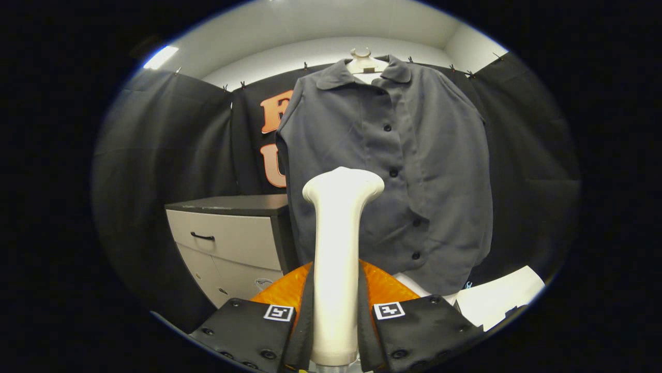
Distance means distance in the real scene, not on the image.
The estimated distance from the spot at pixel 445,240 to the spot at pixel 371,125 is 29.1cm.
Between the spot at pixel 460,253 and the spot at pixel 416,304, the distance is 28.2cm.
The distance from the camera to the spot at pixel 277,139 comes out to 32.7cm.
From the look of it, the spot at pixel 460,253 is 24.5cm from the camera.
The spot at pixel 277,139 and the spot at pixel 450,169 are 35.6cm apart.
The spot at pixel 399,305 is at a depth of 6.3cm.
